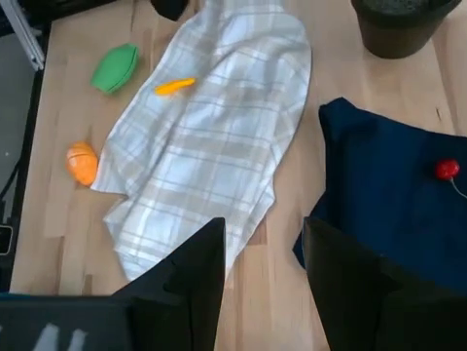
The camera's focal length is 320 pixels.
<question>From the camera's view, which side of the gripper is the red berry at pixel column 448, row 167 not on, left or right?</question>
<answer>left</answer>
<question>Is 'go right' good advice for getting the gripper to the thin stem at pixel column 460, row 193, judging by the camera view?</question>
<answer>yes</answer>
